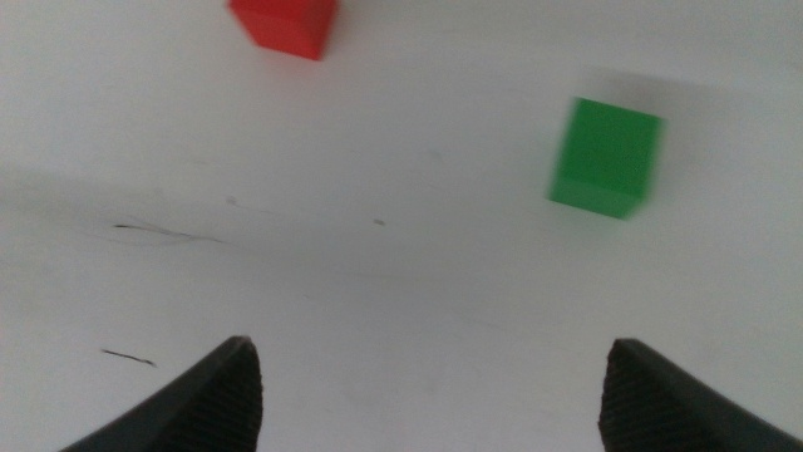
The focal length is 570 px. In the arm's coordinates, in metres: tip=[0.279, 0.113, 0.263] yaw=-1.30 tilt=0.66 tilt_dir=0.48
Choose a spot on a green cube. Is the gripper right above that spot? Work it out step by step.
Green cube: pixel (605, 158)
Where the gripper would land: (475, 387)
Gap right in the picture ~ 0.077 m
Gap up in the picture ~ 0.120 m
Picture right, in the arm's axes = (cos(yaw), sin(yaw)) = (cos(-1.30), sin(-1.30)) = (0.267, -0.964)
Picture up, in the arm's axes = (-sin(yaw), cos(yaw)) = (0.964, 0.267)
Move = gap right * picture right + gap up * picture up = 0.077 * (0.267, -0.964) + 0.120 * (0.964, 0.267) = (0.136, -0.042) m
New position = tip + move = (0.279, 0.113) + (0.136, -0.042) = (0.415, 0.071) m
Distance to move = sqrt(0.136**2 + (-0.042)**2) = 0.142 m
Lined up (within 0.02 m)? 0.142 >= 0.02, so no
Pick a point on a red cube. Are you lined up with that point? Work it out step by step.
Red cube: pixel (285, 25)
Where the gripper would land: (475, 387)
Gap right in the picture ~ -0.112 m
Gap up in the picture ~ 0.222 m
Picture right, in the arm's axes = (cos(yaw), sin(yaw)) = (cos(-1.30), sin(-1.30)) = (0.267, -0.964)
Picture up, in the arm's axes = (-sin(yaw), cos(yaw)) = (0.964, 0.267)
Move = gap right * picture right + gap up * picture up = -0.112 * (0.267, -0.964) + 0.222 * (0.964, 0.267) = (0.184, 0.167) m
New position = tip + move = (0.279, 0.113) + (0.184, 0.167) = (0.463, 0.280) m
Distance to move = sqrt(0.184**2 + 0.167**2) = 0.248 m
Lined up (within 0.02 m)? 0.248 >= 0.02, so no
